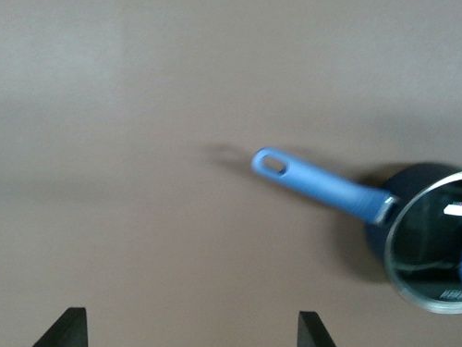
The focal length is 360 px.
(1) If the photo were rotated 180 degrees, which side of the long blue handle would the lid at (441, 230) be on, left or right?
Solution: left
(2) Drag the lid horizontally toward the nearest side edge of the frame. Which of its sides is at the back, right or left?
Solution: left
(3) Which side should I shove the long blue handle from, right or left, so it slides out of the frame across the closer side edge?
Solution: left
